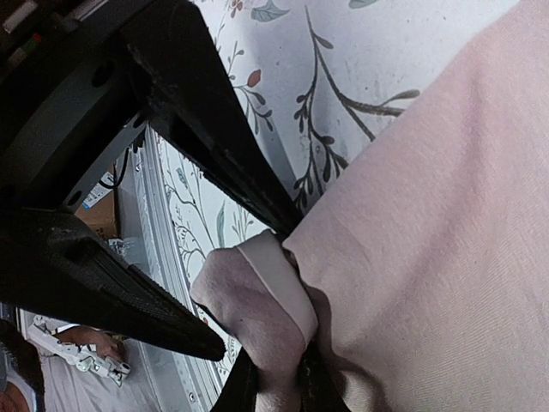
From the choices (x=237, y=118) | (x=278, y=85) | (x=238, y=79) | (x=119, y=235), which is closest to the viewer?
(x=237, y=118)

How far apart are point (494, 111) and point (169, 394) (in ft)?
1.618

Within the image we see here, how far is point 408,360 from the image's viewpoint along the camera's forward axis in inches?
2.38

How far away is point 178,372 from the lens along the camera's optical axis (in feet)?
0.894

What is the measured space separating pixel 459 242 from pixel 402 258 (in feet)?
0.047

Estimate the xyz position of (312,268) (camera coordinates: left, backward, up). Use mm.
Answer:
(-11, -83, -19)

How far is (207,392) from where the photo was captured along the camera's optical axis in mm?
207

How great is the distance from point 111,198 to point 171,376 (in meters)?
0.523

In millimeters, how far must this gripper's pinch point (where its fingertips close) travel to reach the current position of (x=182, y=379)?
238

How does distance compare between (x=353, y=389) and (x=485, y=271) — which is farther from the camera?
(x=353, y=389)

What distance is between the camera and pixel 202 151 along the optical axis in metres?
0.100

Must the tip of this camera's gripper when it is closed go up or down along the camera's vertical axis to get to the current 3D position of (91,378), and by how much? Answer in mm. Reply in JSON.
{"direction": "down", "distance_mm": 522}

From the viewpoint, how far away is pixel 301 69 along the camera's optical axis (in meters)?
0.095

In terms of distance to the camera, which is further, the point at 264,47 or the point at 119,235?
the point at 119,235

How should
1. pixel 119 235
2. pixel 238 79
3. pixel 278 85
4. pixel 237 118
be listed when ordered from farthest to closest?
pixel 119 235
pixel 238 79
pixel 278 85
pixel 237 118

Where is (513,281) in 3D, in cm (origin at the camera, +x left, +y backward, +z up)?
(-4.5, -4.2, -1.5)

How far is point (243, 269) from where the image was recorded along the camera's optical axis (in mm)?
84

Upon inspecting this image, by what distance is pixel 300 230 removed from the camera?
87 millimetres

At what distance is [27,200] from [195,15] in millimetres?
70

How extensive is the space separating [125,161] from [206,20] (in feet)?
1.153

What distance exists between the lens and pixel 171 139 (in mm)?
101

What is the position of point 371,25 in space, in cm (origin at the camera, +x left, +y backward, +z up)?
(-2.7, -6.9, 5.1)

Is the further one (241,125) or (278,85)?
(278,85)

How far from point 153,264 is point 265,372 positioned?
28.0 centimetres

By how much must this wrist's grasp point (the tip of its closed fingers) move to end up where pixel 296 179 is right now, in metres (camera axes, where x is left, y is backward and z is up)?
(-0.006, -0.008, 0.061)

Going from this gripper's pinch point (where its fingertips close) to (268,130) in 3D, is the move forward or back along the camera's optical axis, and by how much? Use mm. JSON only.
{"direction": "forward", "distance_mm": 21}

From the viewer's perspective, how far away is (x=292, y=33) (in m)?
0.097
